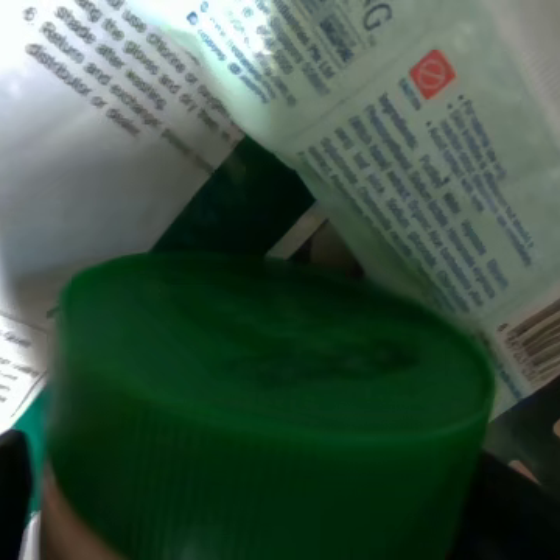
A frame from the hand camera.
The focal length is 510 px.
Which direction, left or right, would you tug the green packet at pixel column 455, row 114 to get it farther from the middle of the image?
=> right
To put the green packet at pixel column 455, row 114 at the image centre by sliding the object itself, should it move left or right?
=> left
